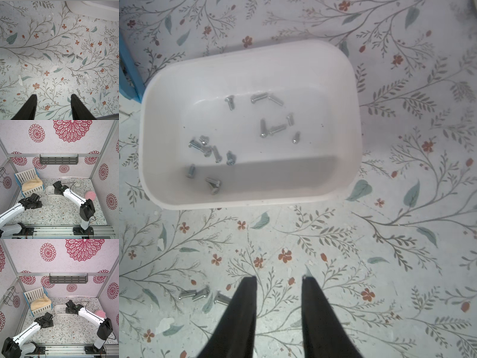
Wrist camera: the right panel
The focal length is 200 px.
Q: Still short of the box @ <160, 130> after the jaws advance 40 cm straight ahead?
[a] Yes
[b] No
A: b
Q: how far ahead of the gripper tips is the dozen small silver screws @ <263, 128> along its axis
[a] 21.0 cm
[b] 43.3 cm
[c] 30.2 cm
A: a
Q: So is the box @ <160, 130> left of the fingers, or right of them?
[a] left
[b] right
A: a
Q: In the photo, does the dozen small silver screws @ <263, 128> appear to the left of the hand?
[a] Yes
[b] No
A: a
